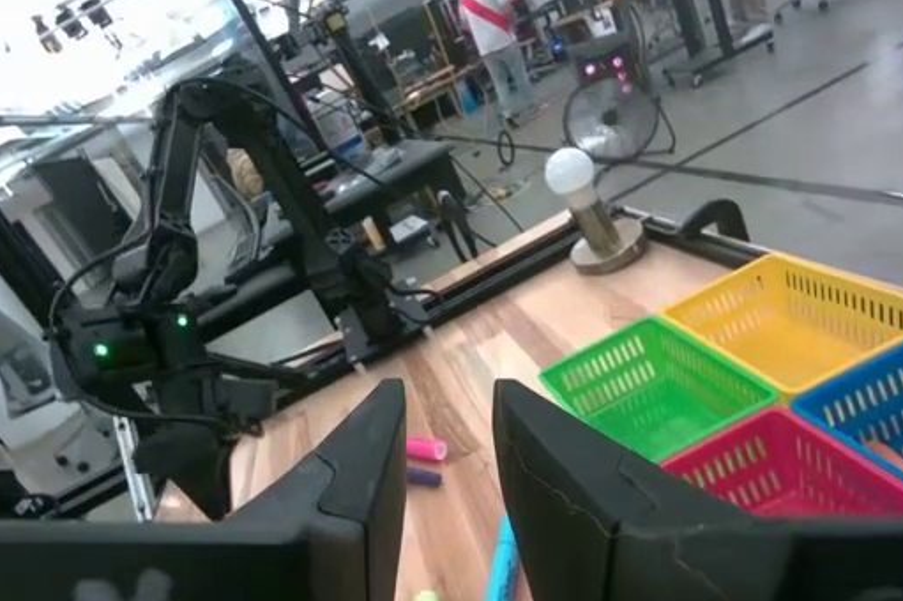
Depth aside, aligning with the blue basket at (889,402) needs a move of 292 millimetres right and 124 millimetres down.
